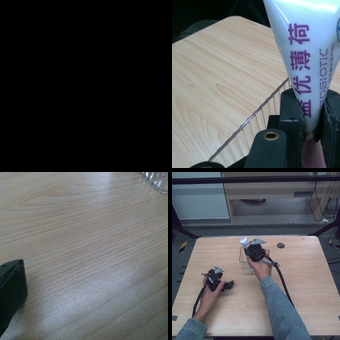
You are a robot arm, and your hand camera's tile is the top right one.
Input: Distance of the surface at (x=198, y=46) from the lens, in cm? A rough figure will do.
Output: 41
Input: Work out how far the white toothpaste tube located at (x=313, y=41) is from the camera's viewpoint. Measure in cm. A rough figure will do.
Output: 7
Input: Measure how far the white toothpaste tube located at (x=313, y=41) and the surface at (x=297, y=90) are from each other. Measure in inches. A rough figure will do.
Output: 1
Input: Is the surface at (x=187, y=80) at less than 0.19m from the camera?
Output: no
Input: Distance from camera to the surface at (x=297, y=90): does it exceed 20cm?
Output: no
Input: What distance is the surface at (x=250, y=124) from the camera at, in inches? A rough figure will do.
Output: 5
